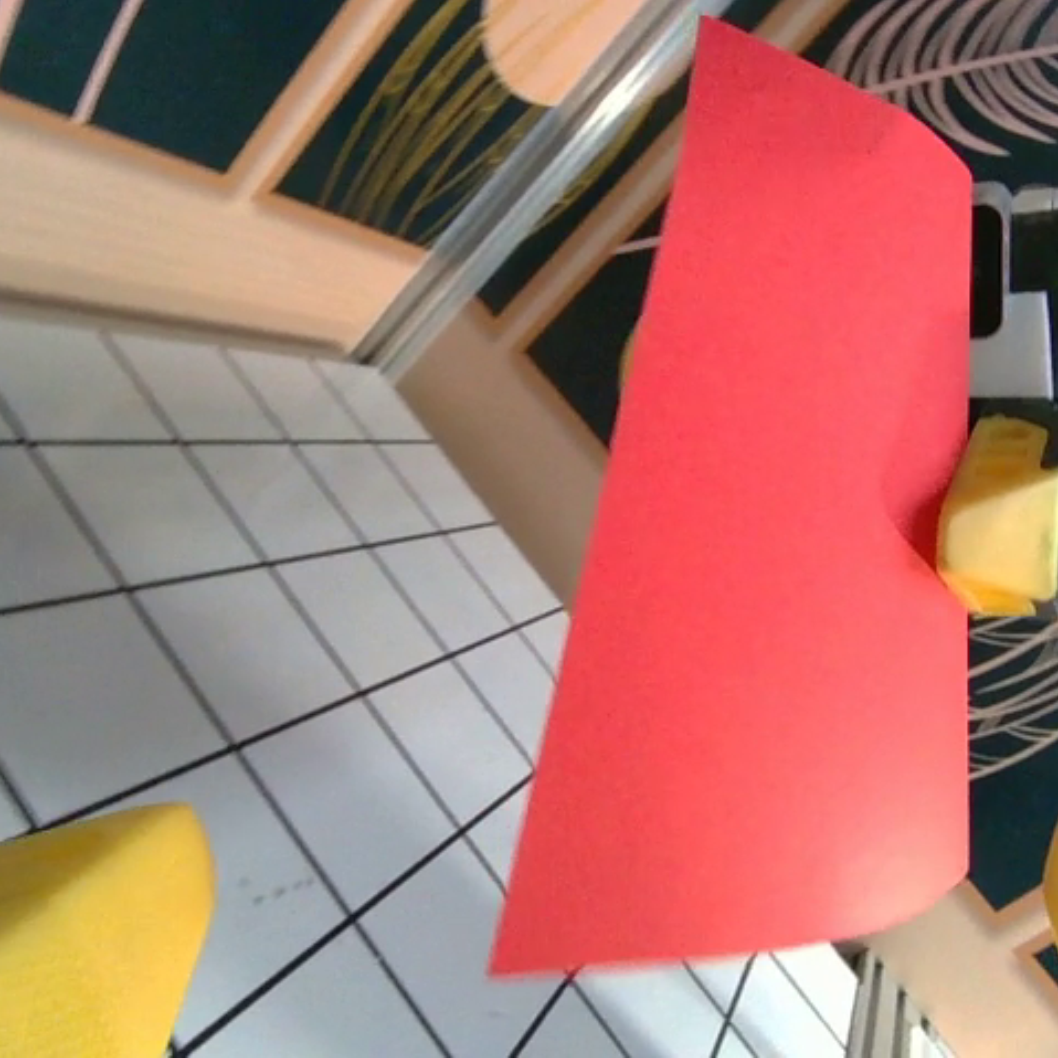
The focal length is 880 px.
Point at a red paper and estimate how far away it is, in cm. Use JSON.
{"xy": [752, 787], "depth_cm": 17.9}
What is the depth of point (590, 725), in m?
0.159
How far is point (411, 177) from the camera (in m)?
0.725
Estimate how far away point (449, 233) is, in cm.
82.2
